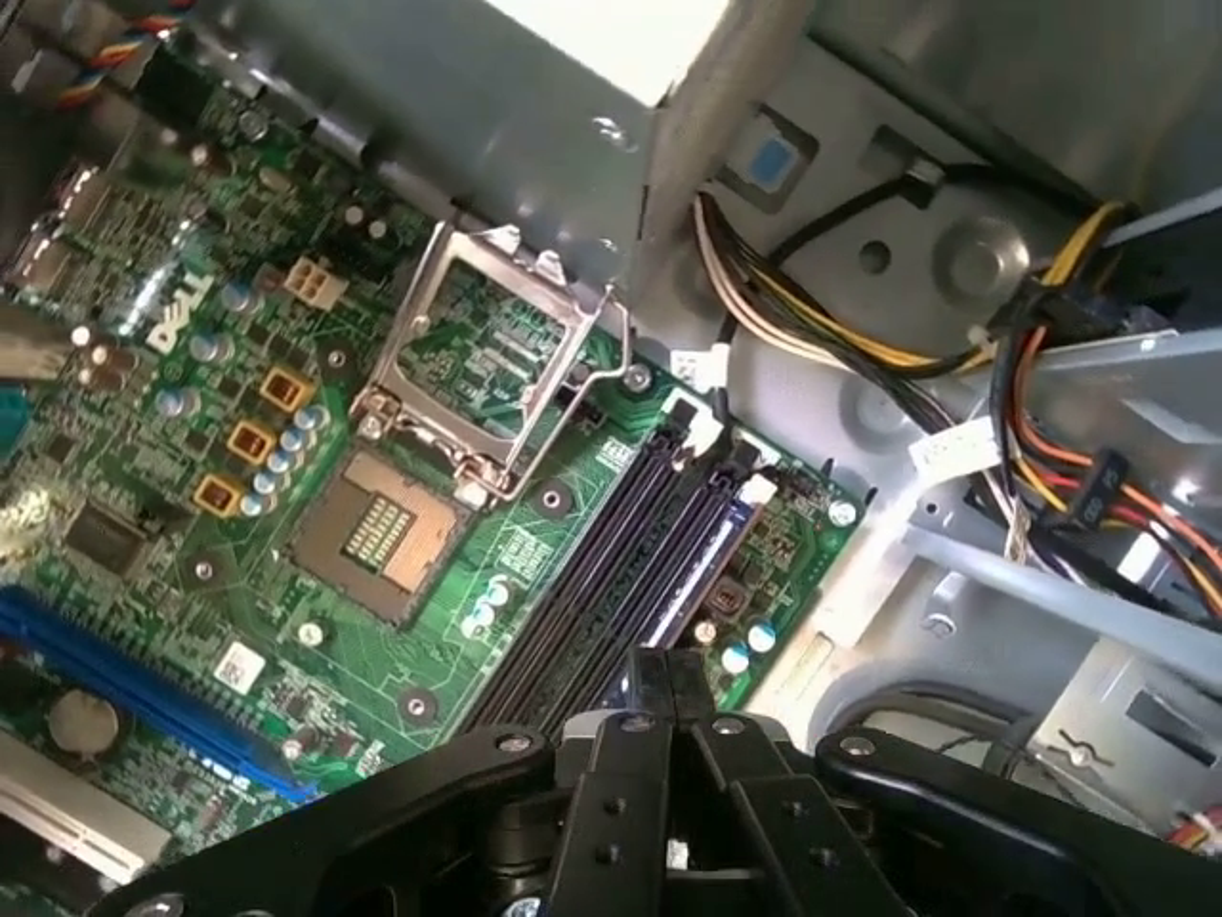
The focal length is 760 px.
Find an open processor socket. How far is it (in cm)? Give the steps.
Location: (394, 537)
Edges: (318, 500), (437, 574)
Apparent size = √((437 − 318)² + (574 − 500)²) = 140 px
Real size ≈ 4.1 cm
Distance from the camera = focal length × real size / apparent size = 760 × 4.1 / 140 = 22.3 cm
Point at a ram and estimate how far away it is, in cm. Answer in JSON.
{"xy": [690, 591], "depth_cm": 21.0}
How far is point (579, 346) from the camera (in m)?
0.195
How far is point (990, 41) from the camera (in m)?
0.186
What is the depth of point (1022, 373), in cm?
18.2
